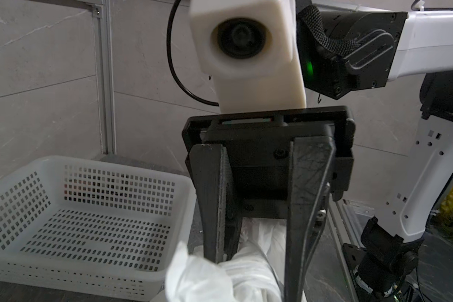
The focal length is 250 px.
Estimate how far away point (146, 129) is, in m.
0.822
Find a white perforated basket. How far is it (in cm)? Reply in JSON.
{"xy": [76, 225], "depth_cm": 52.9}
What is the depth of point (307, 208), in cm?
11.4
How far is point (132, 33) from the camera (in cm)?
71.5
